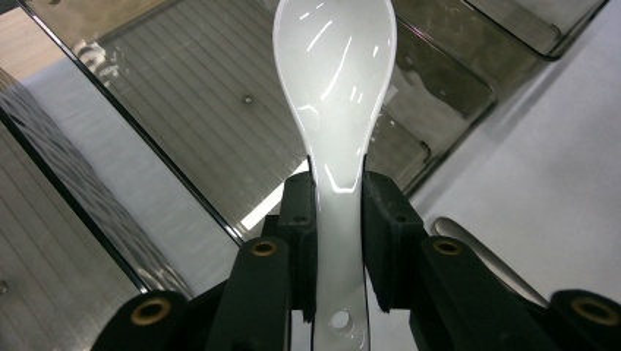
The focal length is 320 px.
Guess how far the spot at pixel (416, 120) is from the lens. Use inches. Roughly 9.8 inches from the viewpoint.
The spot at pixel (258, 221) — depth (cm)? The depth is 20.9 centimeters.
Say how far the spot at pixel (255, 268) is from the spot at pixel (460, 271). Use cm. 3.9 centimeters or so.
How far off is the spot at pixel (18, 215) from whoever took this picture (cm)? It's about 19.7 centimeters away.
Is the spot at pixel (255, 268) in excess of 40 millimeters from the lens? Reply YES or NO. YES
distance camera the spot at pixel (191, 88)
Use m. That's 0.243 meters.
